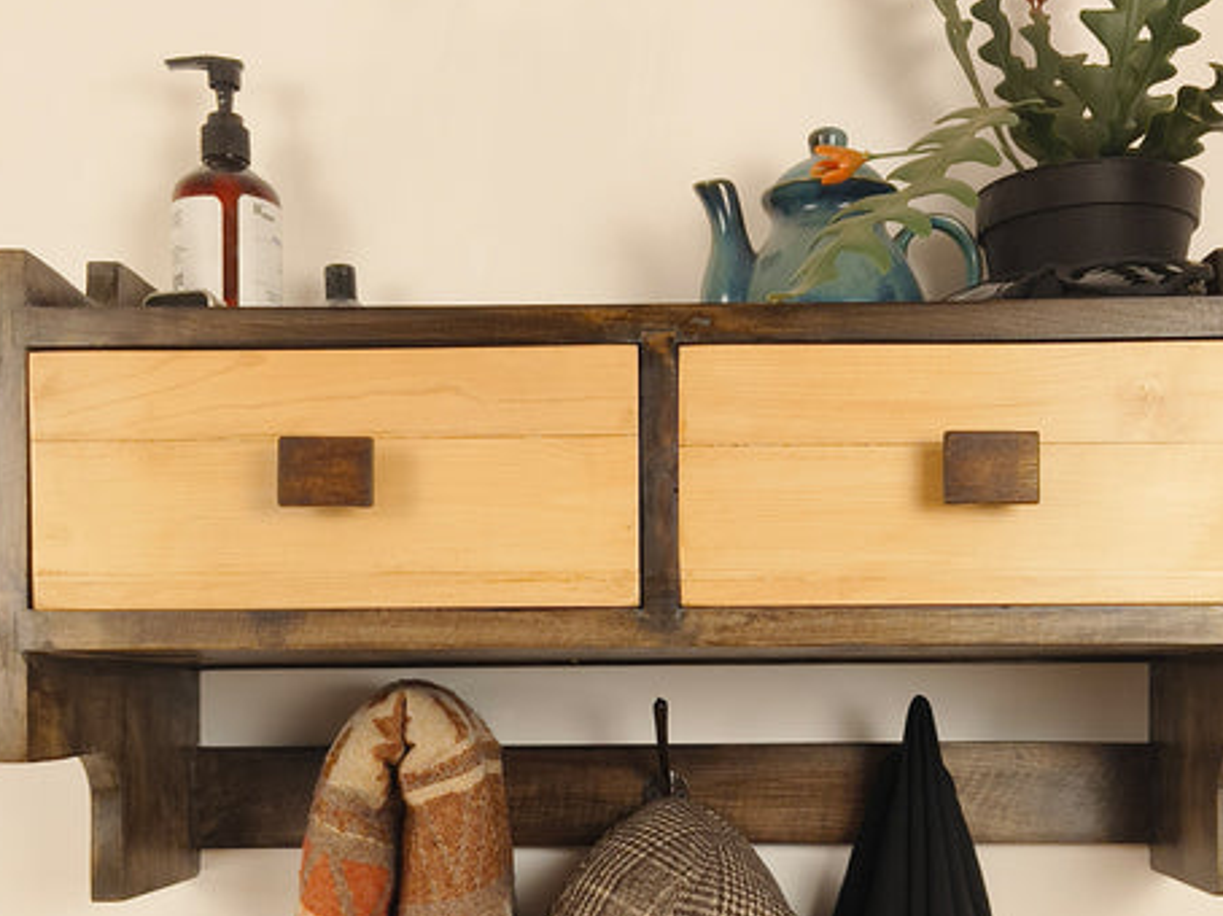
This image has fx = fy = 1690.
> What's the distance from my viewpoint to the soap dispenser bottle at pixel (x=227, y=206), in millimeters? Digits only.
1021
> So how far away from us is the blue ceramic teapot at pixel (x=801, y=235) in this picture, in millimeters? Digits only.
1015
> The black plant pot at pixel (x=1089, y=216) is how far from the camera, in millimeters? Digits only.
977
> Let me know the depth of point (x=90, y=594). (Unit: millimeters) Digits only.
902
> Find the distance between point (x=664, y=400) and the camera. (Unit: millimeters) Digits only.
899
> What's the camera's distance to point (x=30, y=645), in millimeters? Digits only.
903
